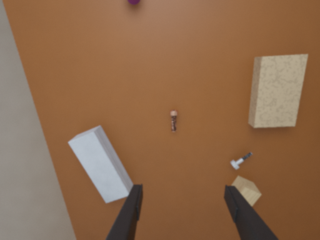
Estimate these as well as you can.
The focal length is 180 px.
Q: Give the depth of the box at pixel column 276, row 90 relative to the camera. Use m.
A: The depth of the box at pixel column 276, row 90 is 0.239 meters.
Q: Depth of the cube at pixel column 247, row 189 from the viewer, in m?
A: The z-distance from the camera to the cube at pixel column 247, row 189 is 0.279 meters.
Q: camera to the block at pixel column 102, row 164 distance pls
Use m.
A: The block at pixel column 102, row 164 has a depth from the camera of 0.277 meters.
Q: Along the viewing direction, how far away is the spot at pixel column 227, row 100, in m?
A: The distance from the camera to the spot at pixel column 227, row 100 is 0.268 meters.
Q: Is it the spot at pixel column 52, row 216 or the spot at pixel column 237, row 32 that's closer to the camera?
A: For the spot at pixel column 52, row 216 versus the spot at pixel column 237, row 32, closer to the camera is the spot at pixel column 237, row 32.
